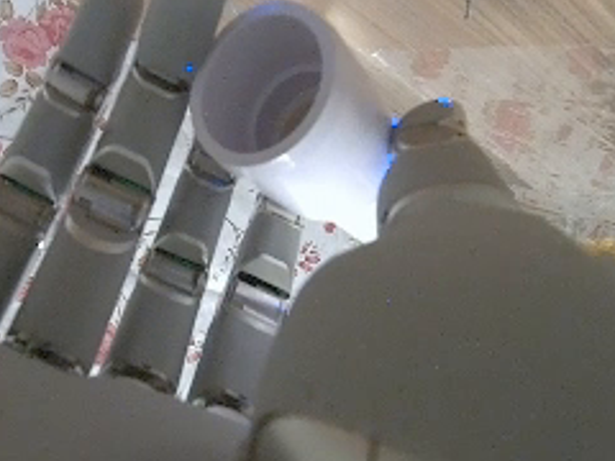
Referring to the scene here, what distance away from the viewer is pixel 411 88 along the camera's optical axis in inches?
18.49

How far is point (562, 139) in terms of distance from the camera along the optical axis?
17.65 inches

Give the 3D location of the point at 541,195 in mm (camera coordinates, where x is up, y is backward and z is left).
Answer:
(29, -595, -208)

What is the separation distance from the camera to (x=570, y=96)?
15.07 inches

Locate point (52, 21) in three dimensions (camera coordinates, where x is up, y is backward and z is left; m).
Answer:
(0.233, -0.640, 0.307)

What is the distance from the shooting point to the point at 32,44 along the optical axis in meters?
0.63

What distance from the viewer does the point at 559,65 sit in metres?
0.35

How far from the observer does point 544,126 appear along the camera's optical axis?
44.2 centimetres

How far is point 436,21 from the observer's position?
355 mm

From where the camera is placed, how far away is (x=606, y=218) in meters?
0.58

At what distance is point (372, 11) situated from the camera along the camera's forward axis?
37.6 cm
